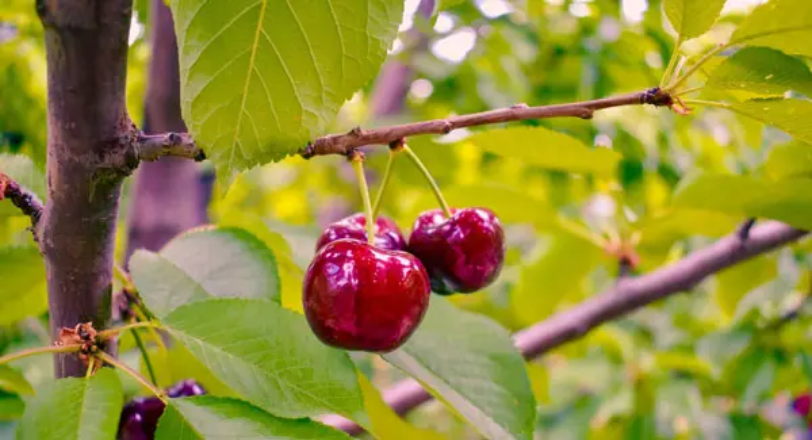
Prompt: How far does the camera sit from the red cherry at (x=364, y=295) (millimeters)? Tell me briefly.
Response: Estimated at 215 mm.

Prompt: Determine whether the red cherry at (x=364, y=295) is wider than 60 mm. Answer yes or no.
Response: No

